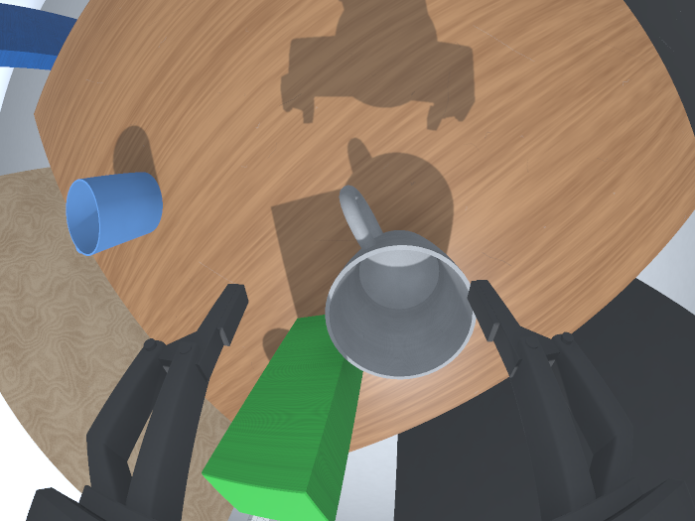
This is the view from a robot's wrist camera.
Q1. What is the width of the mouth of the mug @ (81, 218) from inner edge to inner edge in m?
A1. ~0.072 m.

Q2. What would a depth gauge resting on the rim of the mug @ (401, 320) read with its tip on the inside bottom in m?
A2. ~0.087 m.

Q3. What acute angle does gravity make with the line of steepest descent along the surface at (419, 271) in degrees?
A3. ~90°.

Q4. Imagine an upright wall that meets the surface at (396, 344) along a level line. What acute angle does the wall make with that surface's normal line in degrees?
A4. ~84°.

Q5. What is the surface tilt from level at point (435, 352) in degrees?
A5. ~86°.

